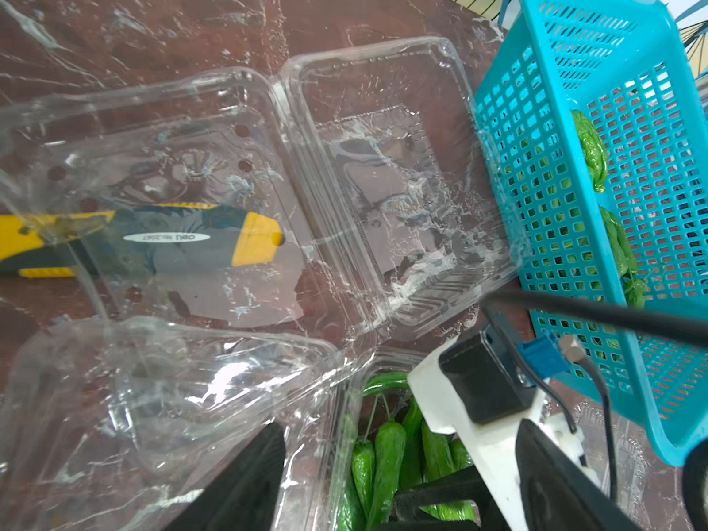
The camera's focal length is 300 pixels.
The container located at x=380, y=100 is the target; the vertical direction the pepper located at x=362, y=467 needs to travel in the image is up.
Relative to the pepper located at x=362, y=467, the gripper is on the right.
As seen in the photo, from the gripper the container located at x=380, y=100 is off to the left.
